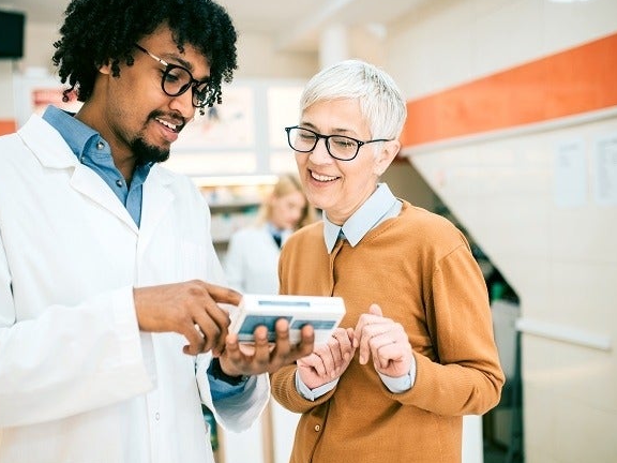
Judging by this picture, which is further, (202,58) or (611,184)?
(611,184)

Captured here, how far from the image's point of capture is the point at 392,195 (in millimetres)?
1483

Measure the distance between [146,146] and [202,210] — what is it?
26 cm

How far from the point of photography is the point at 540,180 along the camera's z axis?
3570 mm

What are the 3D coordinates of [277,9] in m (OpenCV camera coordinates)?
(-0.30, -2.16, 5.55)

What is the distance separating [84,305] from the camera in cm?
101

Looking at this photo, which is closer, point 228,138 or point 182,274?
point 182,274

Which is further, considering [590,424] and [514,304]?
[514,304]

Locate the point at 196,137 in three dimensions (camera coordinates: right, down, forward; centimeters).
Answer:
(-114, -96, 583)

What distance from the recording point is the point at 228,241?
21.2ft

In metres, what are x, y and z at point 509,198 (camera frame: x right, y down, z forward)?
(1.34, -0.22, 3.81)

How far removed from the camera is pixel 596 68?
3.13 m

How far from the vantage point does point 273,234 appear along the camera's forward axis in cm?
435

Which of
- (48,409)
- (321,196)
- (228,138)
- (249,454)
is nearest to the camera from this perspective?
(48,409)

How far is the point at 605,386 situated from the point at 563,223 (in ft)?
3.12

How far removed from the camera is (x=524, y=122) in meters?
3.63

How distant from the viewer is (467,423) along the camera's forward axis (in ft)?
7.92

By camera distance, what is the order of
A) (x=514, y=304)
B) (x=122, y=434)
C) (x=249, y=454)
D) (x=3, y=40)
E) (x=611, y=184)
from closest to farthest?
(x=122, y=434), (x=249, y=454), (x=611, y=184), (x=514, y=304), (x=3, y=40)

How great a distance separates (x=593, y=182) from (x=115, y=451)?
9.65 feet

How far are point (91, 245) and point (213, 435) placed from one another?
256 centimetres

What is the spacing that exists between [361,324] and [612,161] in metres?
2.52

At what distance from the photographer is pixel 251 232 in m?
4.29

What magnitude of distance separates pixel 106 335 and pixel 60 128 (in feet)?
1.92
